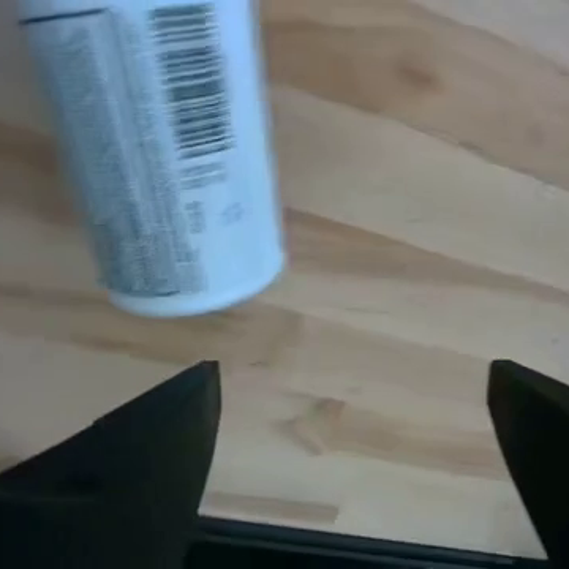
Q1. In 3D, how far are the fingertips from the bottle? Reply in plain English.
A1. The distance separating the bottle from the fingertips is 0.073 m.

